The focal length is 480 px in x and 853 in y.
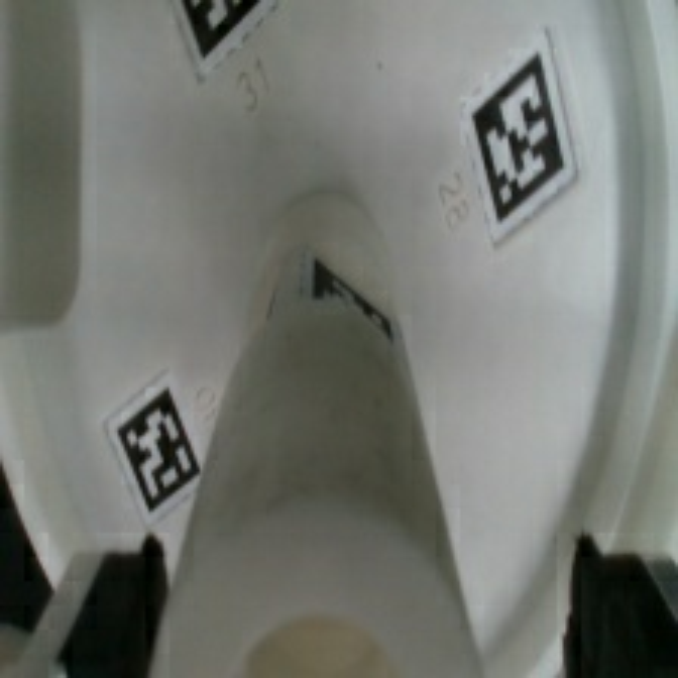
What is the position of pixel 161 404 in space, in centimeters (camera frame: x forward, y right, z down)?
(15.4, -5.8, 1.3)

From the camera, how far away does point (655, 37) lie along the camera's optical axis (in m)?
0.120

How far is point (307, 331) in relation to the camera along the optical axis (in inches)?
3.07

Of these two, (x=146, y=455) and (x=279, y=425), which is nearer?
(x=279, y=425)

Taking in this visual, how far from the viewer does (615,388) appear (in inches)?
5.88

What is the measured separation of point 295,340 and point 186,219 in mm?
78

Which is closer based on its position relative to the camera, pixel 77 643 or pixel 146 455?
pixel 77 643

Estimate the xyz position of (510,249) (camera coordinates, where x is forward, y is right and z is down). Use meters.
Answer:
(0.142, 0.049, -0.014)

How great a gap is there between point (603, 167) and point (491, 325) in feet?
0.129

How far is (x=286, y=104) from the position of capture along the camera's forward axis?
0.441 feet

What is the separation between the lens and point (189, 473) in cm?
15.9

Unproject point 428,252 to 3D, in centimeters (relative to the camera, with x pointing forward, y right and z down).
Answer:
(14.3, 2.5, -1.4)

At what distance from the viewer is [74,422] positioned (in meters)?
0.153

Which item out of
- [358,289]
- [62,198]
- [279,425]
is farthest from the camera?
[62,198]

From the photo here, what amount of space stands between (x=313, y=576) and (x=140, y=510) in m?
0.127

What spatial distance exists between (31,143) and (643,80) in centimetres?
16.5

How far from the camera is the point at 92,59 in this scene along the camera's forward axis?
13.3 centimetres

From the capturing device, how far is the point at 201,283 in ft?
0.478

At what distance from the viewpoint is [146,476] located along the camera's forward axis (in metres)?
0.159

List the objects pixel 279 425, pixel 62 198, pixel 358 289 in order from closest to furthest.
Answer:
pixel 279 425 → pixel 358 289 → pixel 62 198

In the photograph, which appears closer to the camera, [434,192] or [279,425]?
[279,425]

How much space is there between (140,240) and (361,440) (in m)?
0.105
